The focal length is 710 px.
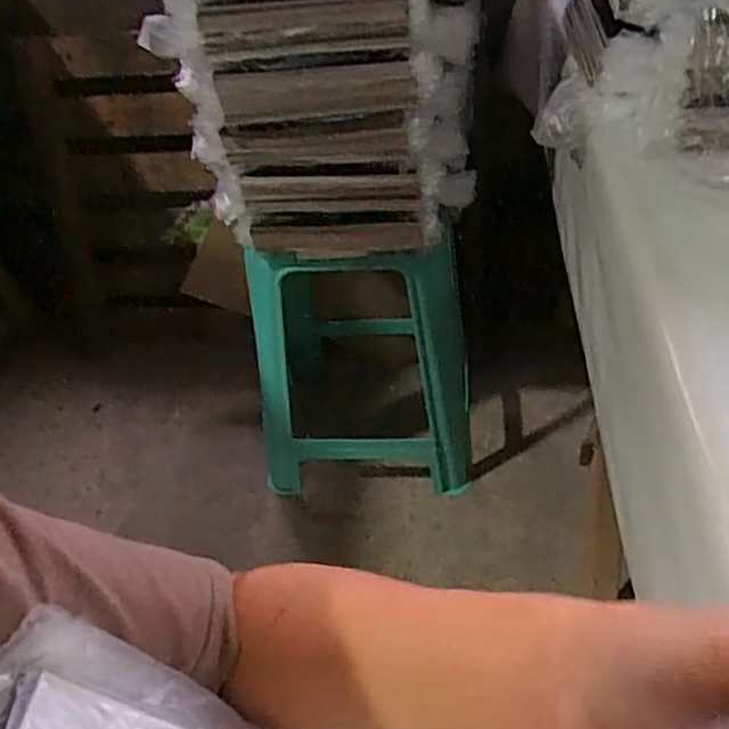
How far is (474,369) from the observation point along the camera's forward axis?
4.861ft

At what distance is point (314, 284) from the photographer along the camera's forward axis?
4.778 feet

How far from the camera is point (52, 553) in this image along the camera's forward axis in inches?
10.44

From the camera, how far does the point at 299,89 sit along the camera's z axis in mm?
869

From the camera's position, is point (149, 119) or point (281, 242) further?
point (149, 119)

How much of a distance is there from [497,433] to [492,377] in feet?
0.383

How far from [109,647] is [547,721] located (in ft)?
0.503

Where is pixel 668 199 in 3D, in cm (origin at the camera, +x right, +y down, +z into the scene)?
(28.6, -15.5, 67.1)

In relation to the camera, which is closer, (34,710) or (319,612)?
(34,710)

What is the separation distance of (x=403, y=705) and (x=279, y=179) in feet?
2.657

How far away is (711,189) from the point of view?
65.3 cm

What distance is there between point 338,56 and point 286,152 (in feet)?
0.490

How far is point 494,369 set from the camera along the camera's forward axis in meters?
1.482

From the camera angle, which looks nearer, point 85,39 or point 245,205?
point 245,205

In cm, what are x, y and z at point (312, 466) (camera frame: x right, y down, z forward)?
(-10.2, 20.1, 140.4)

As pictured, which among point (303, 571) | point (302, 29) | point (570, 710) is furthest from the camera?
point (302, 29)

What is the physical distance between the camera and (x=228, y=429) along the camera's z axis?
1552 mm

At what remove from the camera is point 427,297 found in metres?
1.162

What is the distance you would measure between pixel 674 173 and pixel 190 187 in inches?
43.09

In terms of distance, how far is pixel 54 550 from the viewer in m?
0.266

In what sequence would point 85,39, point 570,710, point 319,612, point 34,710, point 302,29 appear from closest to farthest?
point 570,710
point 34,710
point 319,612
point 302,29
point 85,39

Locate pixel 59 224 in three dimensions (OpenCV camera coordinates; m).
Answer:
(-0.705, -0.323, 1.650)

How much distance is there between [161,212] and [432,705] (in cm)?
149.3
